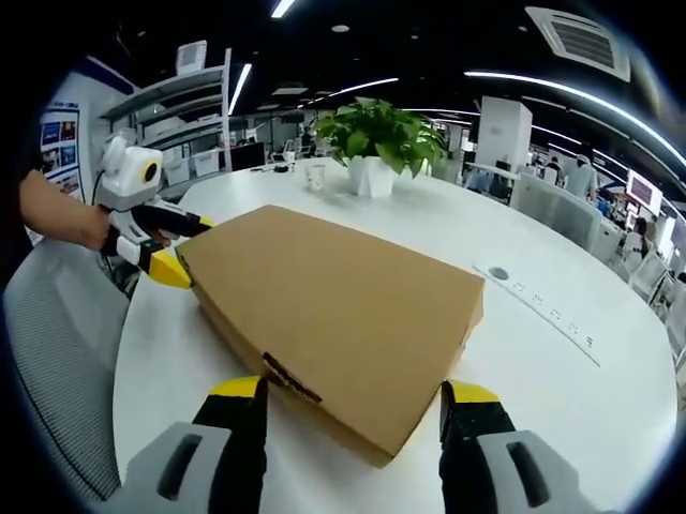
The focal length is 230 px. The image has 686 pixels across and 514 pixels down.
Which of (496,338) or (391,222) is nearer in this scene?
(496,338)

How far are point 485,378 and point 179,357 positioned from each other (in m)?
0.329

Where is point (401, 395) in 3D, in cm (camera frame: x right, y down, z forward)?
(2.0, 5.1, 8.5)

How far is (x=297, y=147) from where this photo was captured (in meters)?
4.847

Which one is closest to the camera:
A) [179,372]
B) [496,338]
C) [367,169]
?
[179,372]

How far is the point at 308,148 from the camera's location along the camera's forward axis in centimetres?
530.2

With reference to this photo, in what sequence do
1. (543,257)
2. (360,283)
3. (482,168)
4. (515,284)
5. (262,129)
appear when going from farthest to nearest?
(262,129), (482,168), (543,257), (515,284), (360,283)

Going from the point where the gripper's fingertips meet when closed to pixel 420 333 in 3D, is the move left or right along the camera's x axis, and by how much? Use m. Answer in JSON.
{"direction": "right", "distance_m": 0.024}

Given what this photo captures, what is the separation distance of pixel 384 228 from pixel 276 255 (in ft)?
1.066

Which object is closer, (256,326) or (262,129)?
(256,326)

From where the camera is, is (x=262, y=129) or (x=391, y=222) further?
(x=262, y=129)

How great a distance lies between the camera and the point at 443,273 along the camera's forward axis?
0.158 meters

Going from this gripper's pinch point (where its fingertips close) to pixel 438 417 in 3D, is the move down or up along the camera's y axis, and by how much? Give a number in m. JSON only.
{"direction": "down", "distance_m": 0.066}

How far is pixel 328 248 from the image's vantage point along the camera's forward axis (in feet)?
0.606

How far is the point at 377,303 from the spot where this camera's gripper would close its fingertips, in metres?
0.039

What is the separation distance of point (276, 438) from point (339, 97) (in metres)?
7.414

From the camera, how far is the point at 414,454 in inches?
5.17

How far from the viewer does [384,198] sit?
0.651 meters

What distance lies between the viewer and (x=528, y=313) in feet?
0.845

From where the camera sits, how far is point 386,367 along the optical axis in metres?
0.097

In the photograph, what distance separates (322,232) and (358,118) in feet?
1.568

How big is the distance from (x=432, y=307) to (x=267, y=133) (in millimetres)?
7370

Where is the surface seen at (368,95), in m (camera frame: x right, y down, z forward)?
(0.425, -5.153, 4.947)

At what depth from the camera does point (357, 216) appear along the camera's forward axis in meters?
0.512

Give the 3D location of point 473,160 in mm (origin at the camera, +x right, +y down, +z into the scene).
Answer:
(2952, -2858, 4479)

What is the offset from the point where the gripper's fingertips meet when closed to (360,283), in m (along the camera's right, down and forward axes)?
(-0.006, -0.051, 0.020)

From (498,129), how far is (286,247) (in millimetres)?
5757
